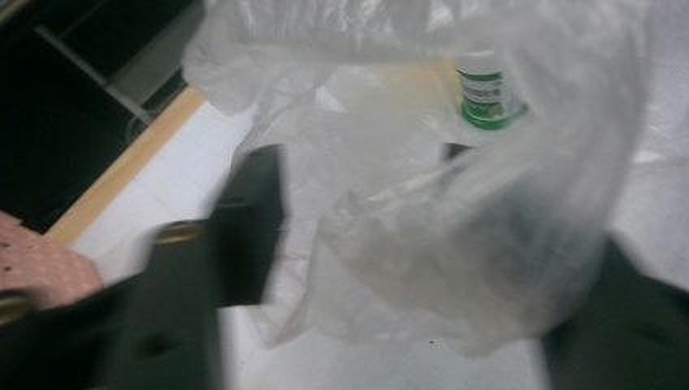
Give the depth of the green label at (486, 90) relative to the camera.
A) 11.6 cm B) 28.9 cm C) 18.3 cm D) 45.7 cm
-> C
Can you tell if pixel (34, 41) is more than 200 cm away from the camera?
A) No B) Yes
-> A
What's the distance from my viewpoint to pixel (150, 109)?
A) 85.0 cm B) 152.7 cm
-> B
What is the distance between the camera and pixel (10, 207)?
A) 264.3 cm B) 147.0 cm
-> B
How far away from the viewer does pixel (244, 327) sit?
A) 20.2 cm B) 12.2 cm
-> A
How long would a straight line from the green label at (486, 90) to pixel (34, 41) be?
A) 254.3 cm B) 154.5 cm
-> B
